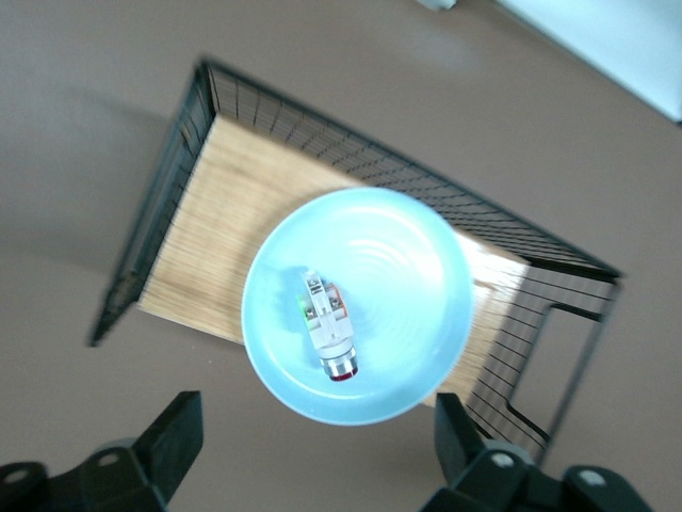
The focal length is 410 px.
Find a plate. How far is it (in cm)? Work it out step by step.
Position in the image: (375, 242)
Edges: (357, 189), (357, 425)
Size in the image = 425 - 189 = 236 px
Real size: about 18.2 cm
Distance from the camera = focal length * real size / size in the image = 410 * 18.2 / 236 = 31.6 cm
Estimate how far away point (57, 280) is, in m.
0.41
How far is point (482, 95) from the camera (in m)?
0.50
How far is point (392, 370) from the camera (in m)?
0.34
